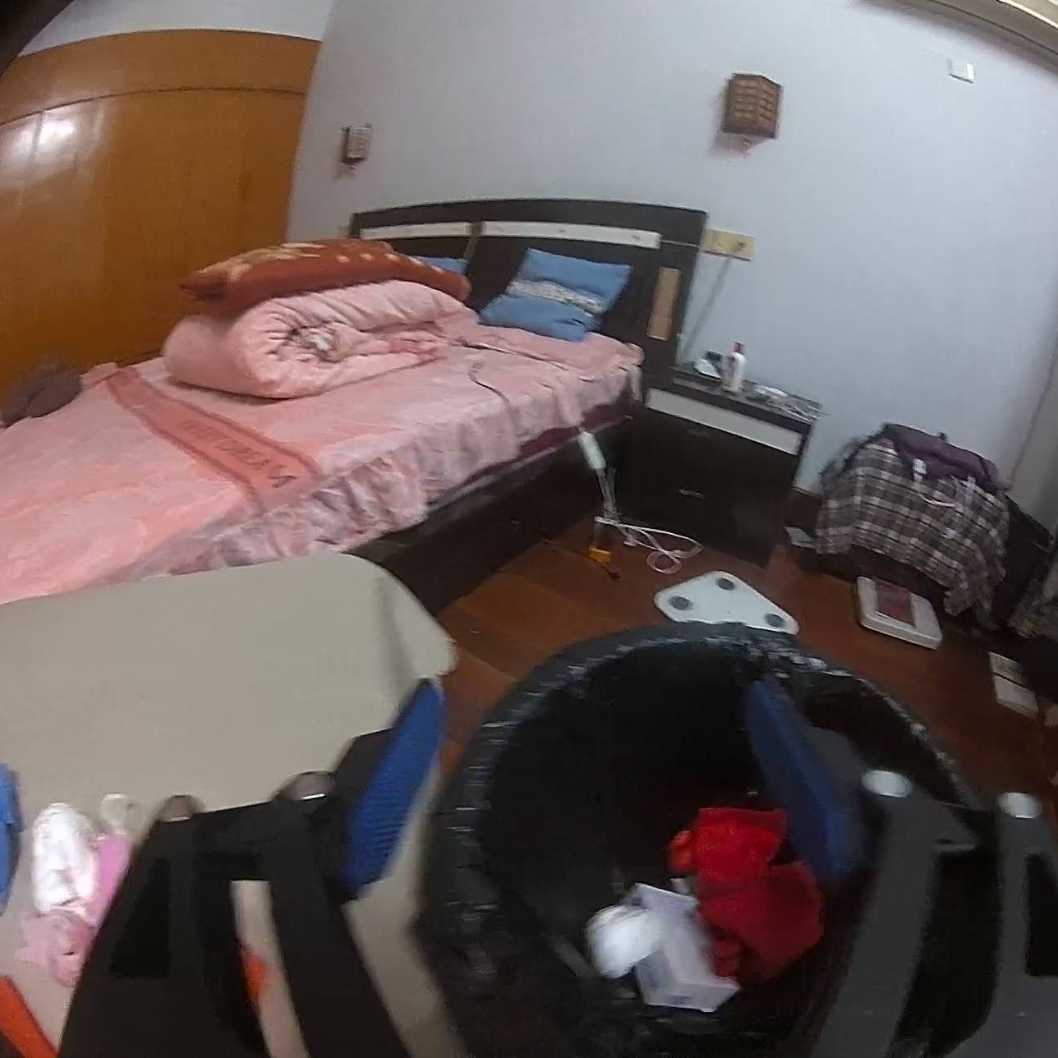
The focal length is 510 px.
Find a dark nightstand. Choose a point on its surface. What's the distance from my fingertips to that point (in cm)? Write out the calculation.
Where the fingertips would meet: at (594, 681), depth ≈ 13.1 cm
Dark nightstand: at (711, 462), depth ≈ 140.9 cm
Forward = object depth - fingertip depth = 140.9 - 13.1 = 127.8 cm
Right of the fingertips ≈ 33.4 cm
Down from the fingertips ≈ -28.6 cm
Straight-line distance = √(forward² + right² + down²) = √(127.8² + 33.4² + (-28.6)²) = 135.2 cm
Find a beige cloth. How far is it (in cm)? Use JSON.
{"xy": [232, 681], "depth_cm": 26.7}
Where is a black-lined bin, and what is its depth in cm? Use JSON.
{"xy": [547, 807], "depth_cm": 27.1}
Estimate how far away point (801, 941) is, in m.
0.242
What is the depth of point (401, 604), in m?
0.424
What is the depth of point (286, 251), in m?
0.866
